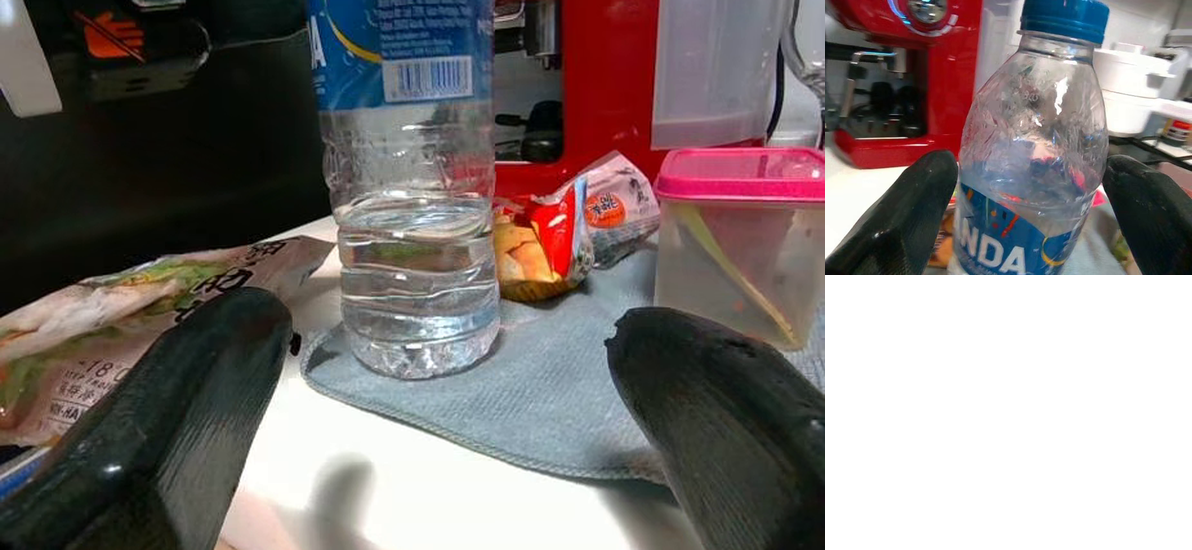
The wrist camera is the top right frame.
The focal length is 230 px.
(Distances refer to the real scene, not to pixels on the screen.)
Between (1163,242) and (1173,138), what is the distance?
2.498 ft

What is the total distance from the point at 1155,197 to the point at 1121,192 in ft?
0.052

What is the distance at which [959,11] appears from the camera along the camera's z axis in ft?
0.968

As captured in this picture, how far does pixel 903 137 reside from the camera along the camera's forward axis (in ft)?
1.186

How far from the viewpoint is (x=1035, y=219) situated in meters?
0.086

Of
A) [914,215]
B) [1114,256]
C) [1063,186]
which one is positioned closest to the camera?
[914,215]

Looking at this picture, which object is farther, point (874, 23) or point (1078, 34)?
point (874, 23)

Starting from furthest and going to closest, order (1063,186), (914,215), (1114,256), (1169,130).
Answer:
(1169,130)
(1114,256)
(1063,186)
(914,215)

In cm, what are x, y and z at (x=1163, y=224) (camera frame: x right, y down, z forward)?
(4.3, 2.4, 6.4)

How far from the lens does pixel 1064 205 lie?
0.088 meters

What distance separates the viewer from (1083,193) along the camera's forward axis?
0.293ft

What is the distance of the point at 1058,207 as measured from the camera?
8.8cm

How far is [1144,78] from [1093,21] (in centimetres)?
44.5

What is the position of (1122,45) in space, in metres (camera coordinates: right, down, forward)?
(0.240, -0.196, 0.494)

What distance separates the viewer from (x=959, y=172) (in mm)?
99

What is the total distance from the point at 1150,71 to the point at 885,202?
0.501 m

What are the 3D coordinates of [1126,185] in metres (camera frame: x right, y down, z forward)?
(0.041, 0.017, 0.081)

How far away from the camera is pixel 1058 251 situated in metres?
0.094

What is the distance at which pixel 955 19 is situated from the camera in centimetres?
29.8

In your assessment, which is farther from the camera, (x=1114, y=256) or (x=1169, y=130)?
(x=1169, y=130)

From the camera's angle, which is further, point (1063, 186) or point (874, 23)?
point (874, 23)

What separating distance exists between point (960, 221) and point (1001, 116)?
0.050 meters

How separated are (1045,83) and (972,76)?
27.9 centimetres
